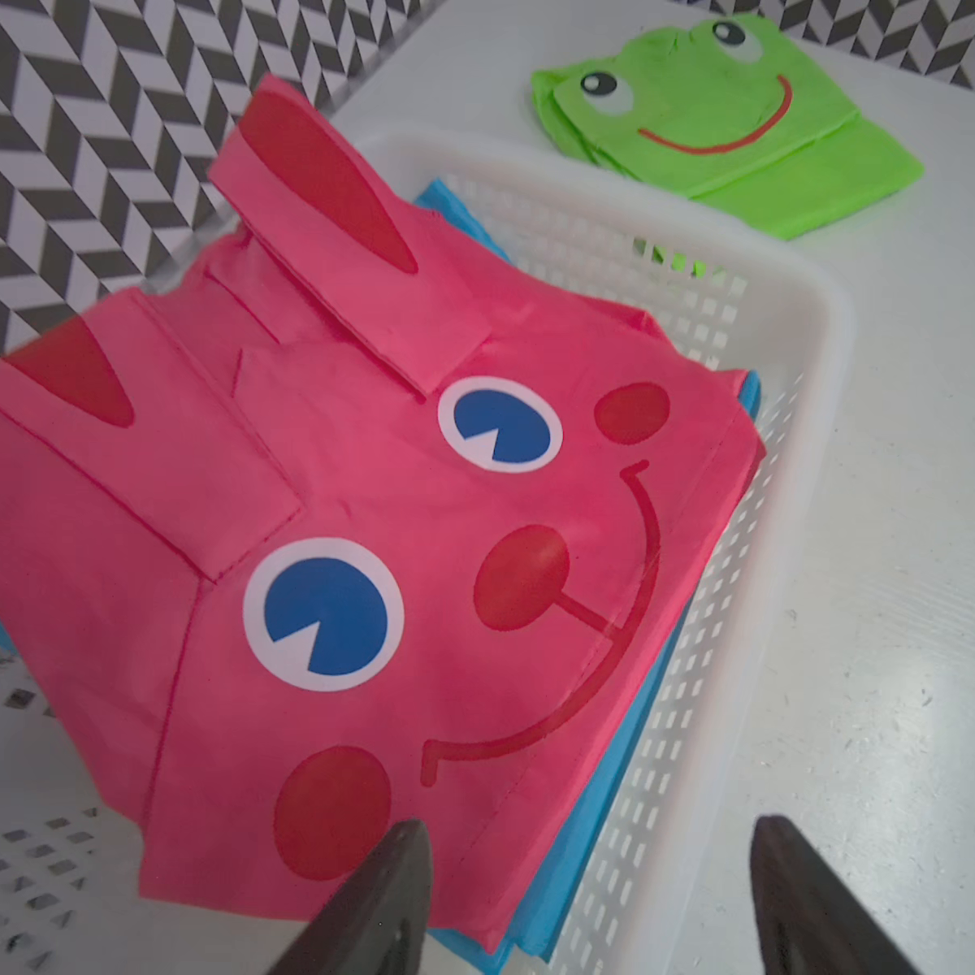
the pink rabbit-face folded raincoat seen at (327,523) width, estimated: 22.5 centimeters
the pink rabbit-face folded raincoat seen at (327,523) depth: 19.1 centimeters
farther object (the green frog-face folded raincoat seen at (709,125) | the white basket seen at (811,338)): The green frog-face folded raincoat
